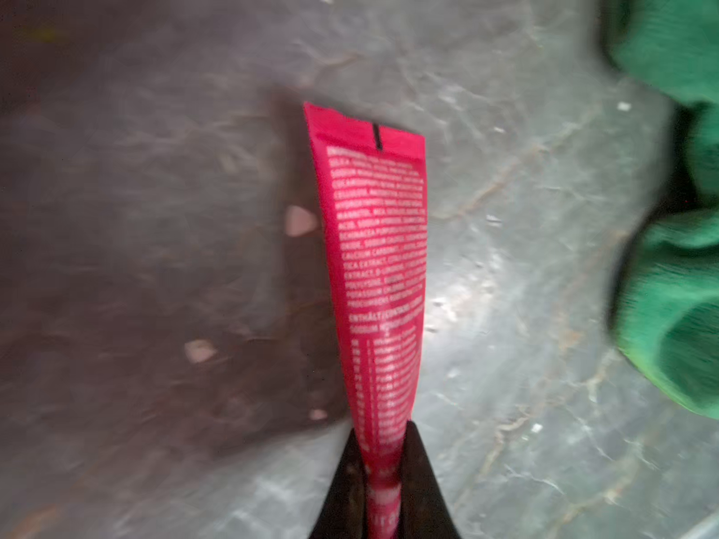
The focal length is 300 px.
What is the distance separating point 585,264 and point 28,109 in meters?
0.180

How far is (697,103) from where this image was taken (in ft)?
0.323

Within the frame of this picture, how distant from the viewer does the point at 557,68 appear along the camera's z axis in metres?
0.099

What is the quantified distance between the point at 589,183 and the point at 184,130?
0.454ft

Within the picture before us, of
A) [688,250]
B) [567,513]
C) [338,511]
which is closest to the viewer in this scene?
[338,511]

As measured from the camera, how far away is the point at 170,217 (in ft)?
0.295

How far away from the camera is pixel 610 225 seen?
114 millimetres

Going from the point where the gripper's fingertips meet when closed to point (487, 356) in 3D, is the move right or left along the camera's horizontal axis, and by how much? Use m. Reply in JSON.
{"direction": "right", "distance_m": 0.043}

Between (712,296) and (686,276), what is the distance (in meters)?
0.012

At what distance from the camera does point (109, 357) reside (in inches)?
3.73

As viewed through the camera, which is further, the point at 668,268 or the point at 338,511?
the point at 668,268

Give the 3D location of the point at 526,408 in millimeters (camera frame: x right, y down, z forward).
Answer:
(72, 56, 125)

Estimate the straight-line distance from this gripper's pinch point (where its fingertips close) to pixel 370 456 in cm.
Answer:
1.2

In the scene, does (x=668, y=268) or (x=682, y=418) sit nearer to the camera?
(x=668, y=268)

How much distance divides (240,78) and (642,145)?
0.147 metres

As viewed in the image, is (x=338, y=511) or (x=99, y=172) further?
(x=99, y=172)

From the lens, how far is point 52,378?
3.68 inches

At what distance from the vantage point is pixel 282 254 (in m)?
0.097

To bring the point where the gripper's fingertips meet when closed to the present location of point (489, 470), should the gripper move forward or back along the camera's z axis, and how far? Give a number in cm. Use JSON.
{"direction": "forward", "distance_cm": 3.2}

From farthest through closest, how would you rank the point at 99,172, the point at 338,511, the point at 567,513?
the point at 567,513 → the point at 99,172 → the point at 338,511

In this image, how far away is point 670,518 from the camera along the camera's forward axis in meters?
0.157

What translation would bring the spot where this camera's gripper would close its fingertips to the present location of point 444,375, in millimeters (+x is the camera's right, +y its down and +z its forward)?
(25, -12, 19)

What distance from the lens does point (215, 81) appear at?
0.085 m

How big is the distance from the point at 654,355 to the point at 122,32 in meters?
0.211

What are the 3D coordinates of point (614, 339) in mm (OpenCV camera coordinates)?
(114, 29, 126)

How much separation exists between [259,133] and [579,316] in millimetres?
137

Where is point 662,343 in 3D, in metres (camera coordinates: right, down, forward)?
(0.130, 0.030, 0.119)
